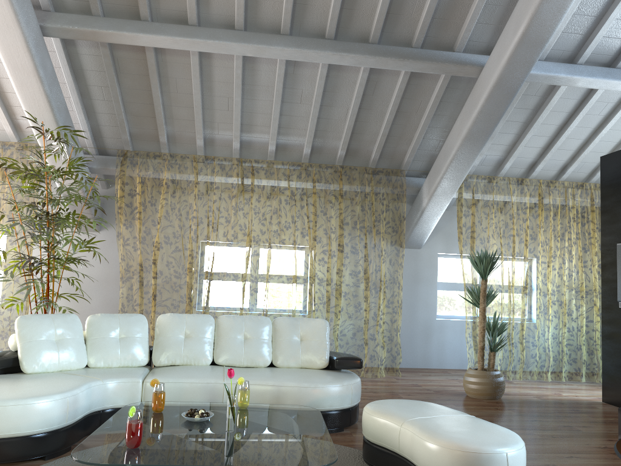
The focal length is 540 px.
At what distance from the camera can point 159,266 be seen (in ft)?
40.1

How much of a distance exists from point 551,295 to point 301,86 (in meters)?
9.89

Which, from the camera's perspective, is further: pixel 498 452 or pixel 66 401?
pixel 66 401

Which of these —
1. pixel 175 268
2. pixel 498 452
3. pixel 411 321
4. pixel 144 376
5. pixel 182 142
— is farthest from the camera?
pixel 175 268

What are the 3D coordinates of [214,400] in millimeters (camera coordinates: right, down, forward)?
(-693, 1217, 3904)

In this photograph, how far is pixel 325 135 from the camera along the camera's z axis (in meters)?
6.38

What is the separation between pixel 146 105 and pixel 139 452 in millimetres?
4362

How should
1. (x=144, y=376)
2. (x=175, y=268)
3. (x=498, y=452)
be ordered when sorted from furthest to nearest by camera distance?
1. (x=175, y=268)
2. (x=144, y=376)
3. (x=498, y=452)

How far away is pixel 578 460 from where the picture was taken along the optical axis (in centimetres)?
357

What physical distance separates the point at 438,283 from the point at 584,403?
8.66 ft

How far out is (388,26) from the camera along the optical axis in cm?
510

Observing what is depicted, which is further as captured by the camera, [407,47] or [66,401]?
[407,47]

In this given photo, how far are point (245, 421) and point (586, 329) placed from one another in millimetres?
12478

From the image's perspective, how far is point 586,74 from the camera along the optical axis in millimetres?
5366

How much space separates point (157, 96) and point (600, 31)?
445 centimetres

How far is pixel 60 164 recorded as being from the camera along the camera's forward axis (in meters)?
5.84

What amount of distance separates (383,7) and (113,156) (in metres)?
3.65

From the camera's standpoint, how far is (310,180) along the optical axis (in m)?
12.3

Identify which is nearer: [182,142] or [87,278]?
[182,142]

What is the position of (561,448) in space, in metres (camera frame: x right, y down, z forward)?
(1.80, 1.54, 3.85)

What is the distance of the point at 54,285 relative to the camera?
6.92 m

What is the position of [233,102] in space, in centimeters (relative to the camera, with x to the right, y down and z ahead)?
(-85, -143, 589)

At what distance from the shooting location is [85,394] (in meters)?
3.49
